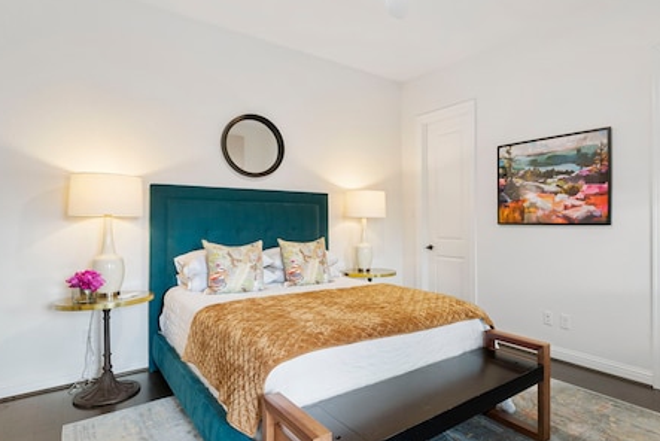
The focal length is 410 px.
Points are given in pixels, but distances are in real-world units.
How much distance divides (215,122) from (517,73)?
272cm

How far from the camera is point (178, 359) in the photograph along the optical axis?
2.74 meters

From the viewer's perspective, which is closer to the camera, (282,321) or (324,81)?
(282,321)

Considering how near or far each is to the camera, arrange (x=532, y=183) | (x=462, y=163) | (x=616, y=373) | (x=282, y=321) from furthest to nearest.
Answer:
(x=462, y=163) > (x=532, y=183) > (x=616, y=373) > (x=282, y=321)

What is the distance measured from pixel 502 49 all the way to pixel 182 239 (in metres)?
3.29

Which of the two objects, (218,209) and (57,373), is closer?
(57,373)

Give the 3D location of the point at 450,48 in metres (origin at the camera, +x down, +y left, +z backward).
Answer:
(-1.65, -1.18, -3.78)

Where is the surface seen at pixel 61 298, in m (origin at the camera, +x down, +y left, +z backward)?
(0.55, 1.84, -3.12)

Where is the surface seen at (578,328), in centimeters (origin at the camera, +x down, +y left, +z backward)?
(87, -200, -299)

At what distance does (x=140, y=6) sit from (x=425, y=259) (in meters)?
3.50

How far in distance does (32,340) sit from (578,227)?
4.06 metres

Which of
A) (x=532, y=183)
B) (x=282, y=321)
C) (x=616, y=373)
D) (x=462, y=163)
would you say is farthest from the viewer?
(x=462, y=163)

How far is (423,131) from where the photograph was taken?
15.0 ft

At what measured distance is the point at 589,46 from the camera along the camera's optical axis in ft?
9.60

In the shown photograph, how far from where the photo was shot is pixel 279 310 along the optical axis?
2342mm

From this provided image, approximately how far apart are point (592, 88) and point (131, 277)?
385cm

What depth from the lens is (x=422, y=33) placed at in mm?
3527

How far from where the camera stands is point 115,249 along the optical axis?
10.6ft

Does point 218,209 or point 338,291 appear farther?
point 218,209

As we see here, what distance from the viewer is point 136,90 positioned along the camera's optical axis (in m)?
3.40

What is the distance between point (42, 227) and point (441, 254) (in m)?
3.45

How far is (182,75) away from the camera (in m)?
3.58

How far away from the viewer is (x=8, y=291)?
2999mm
